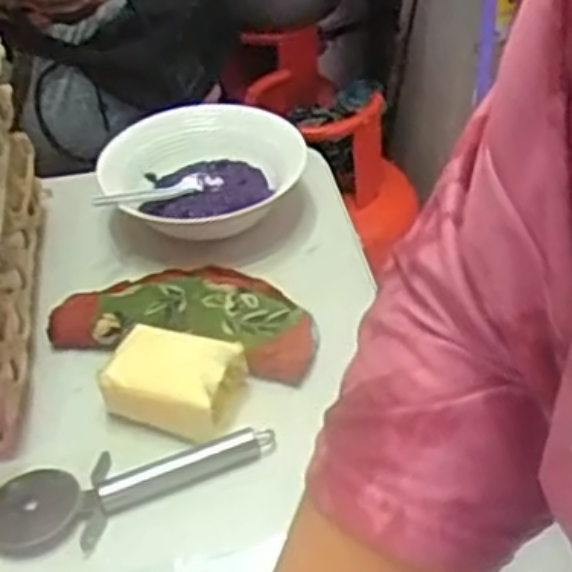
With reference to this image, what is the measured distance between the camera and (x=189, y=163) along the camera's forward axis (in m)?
0.807

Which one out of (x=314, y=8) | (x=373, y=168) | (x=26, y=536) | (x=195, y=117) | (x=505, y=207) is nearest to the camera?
(x=505, y=207)

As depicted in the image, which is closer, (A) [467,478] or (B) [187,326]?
(A) [467,478]

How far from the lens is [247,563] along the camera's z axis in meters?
0.524

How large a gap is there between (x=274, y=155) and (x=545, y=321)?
0.504 meters

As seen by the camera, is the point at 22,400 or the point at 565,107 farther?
the point at 22,400

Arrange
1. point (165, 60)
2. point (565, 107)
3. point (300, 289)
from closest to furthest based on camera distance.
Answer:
1. point (565, 107)
2. point (300, 289)
3. point (165, 60)

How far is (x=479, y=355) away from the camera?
353 millimetres

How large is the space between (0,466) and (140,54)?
0.509 metres

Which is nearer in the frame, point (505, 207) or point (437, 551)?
point (505, 207)

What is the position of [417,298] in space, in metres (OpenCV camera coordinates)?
(0.054, 0.005, 0.364)

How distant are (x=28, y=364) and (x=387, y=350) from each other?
0.337 metres

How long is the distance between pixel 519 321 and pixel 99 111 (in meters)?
0.736

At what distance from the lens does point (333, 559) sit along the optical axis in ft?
1.223

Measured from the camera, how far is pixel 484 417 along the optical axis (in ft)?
1.146

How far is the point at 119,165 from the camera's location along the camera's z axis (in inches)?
30.40

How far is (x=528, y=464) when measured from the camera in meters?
0.359

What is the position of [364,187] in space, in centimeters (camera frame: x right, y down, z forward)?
(11.6, -14.5, 131.9)

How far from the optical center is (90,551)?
1.738 feet

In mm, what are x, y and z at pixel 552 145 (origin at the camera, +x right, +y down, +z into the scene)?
(81, -43, 271)

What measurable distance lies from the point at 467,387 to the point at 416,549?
69mm

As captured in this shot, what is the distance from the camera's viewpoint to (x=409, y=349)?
36.4cm

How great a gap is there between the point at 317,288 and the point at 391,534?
373 millimetres
